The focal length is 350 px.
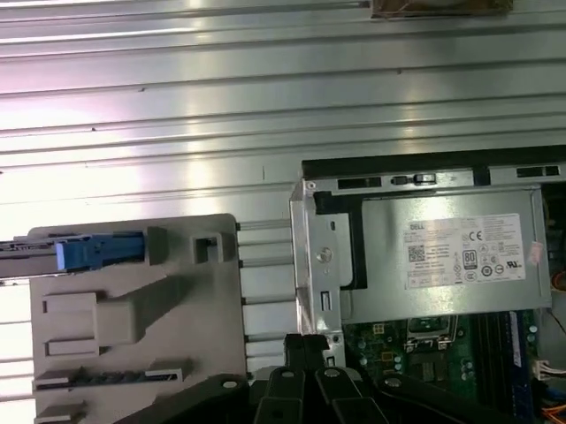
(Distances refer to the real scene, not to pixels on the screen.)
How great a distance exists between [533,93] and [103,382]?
551 millimetres

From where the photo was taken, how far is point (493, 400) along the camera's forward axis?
35.4 centimetres

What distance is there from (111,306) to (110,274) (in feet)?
0.494

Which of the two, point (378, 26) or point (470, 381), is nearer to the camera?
point (470, 381)

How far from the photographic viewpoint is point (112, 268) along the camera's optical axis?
1.187ft

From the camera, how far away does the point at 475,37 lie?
393 millimetres

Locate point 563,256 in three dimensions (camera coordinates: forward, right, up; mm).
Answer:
(334, 272, -39)

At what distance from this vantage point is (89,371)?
35.8 centimetres

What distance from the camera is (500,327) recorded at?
35.6 centimetres

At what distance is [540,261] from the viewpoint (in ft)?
0.730

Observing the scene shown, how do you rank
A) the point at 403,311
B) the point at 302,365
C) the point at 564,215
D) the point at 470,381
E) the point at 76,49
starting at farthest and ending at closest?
the point at 76,49 > the point at 470,381 > the point at 564,215 > the point at 403,311 > the point at 302,365

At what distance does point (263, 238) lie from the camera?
37.7 cm

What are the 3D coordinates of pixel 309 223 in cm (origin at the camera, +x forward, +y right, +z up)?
(20.6, 1.7, -0.5)

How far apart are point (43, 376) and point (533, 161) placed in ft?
1.486

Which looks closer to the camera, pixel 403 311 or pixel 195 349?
pixel 403 311

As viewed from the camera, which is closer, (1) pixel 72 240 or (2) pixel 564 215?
(1) pixel 72 240

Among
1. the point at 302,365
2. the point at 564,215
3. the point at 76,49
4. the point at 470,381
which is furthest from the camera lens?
the point at 76,49

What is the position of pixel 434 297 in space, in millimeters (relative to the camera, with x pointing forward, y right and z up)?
(220, 97, -51)

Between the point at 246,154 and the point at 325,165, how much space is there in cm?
18.6

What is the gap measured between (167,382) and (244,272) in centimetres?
13.6

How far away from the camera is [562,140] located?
15.39 inches

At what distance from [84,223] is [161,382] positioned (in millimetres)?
182

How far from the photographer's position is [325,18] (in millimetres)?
389
